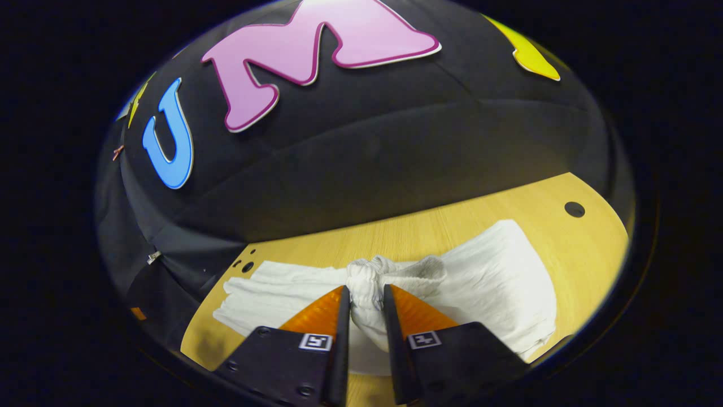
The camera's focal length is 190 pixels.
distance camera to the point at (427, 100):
27.0 cm
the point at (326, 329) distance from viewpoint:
7.1 cm
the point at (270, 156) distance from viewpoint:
38.1 cm
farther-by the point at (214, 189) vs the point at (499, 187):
9.1 cm
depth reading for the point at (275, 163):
39.4 cm
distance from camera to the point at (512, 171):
33.2 cm
